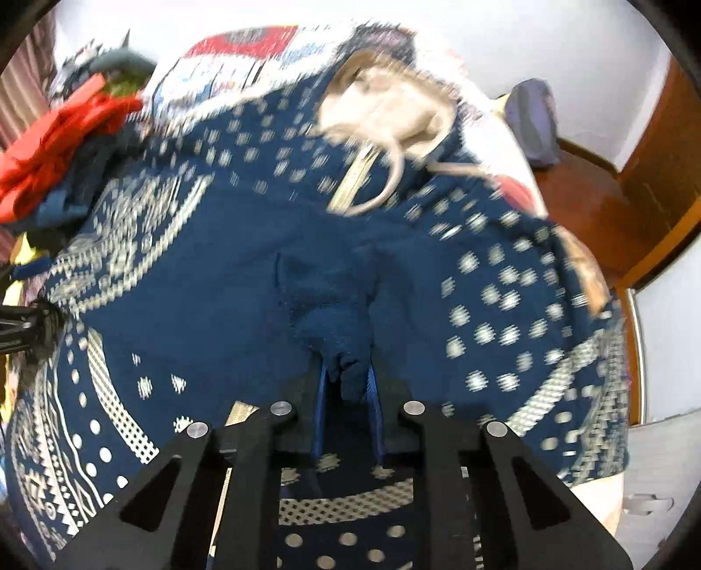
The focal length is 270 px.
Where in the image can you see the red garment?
(57, 145)

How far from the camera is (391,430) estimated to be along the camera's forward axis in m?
0.071

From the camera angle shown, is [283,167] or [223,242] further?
[283,167]

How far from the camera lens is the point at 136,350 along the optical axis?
122 millimetres

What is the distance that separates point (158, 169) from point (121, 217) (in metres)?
0.061

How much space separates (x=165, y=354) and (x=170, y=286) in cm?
4.7

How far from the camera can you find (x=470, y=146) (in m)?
0.305

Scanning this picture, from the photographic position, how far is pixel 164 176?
0.629ft

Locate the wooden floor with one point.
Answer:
(587, 184)

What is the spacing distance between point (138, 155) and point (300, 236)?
33.5 cm

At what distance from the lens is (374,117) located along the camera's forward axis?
214 millimetres

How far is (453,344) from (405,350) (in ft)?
0.103

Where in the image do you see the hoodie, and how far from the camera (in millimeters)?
[210, 298], 147 millimeters

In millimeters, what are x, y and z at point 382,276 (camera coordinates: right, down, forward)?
(24, -9, 163)

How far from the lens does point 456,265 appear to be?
0.546 ft

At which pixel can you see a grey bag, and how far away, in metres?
(532,119), 0.802 metres

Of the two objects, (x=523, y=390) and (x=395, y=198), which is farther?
(x=395, y=198)

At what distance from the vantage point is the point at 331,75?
256 mm

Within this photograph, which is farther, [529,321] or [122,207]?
[122,207]

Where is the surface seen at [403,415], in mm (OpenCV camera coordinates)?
(18, 37, 73)

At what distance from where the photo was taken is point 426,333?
0.154m
